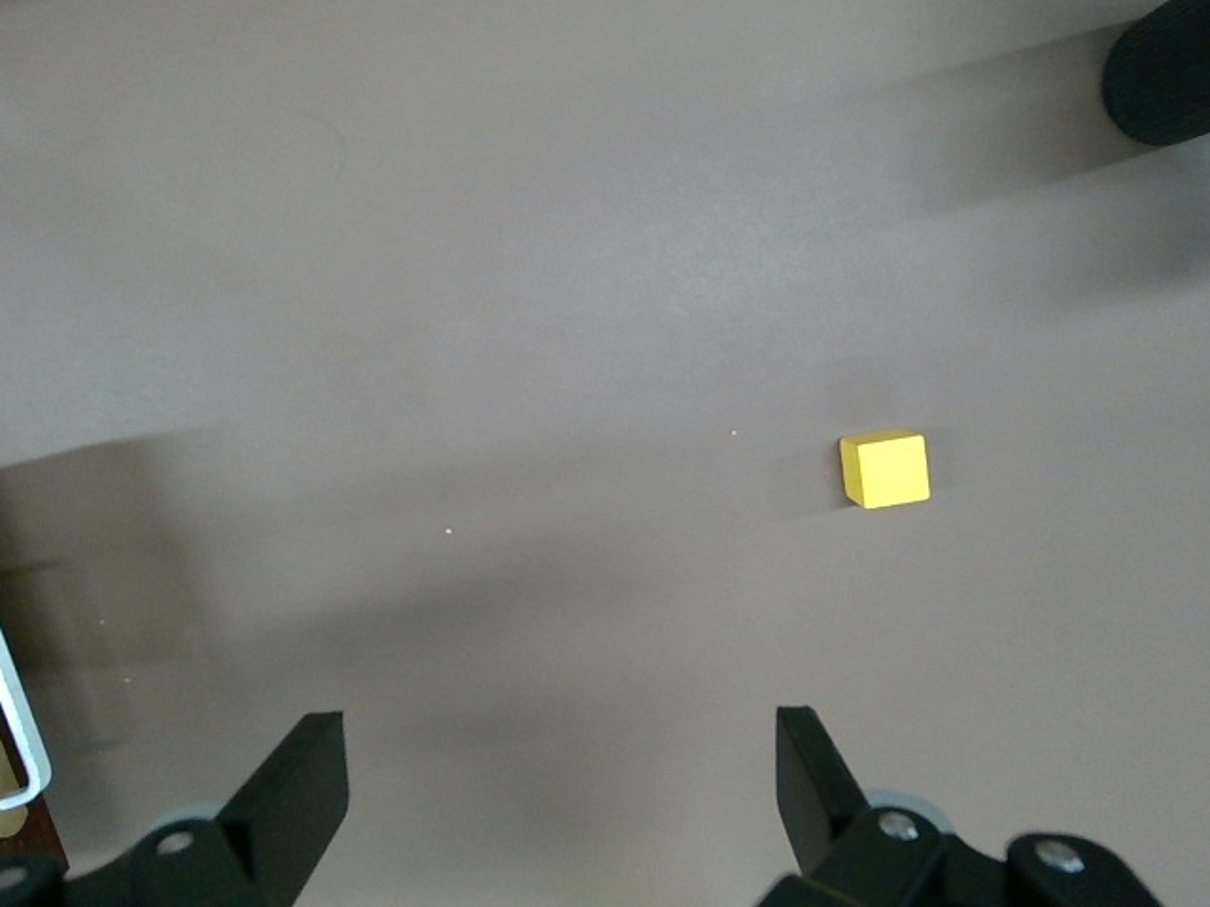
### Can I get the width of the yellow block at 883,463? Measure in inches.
2.4 in

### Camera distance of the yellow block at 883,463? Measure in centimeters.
54.4 cm

